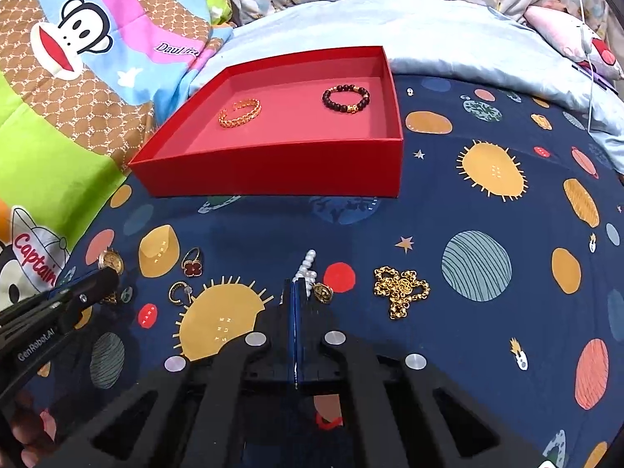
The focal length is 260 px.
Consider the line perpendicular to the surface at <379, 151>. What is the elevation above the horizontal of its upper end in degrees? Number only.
0
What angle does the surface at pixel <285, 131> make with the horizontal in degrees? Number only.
1
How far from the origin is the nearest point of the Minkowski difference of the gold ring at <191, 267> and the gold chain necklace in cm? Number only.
11.9
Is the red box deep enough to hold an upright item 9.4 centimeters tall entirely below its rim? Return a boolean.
False
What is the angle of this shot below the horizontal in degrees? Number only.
53
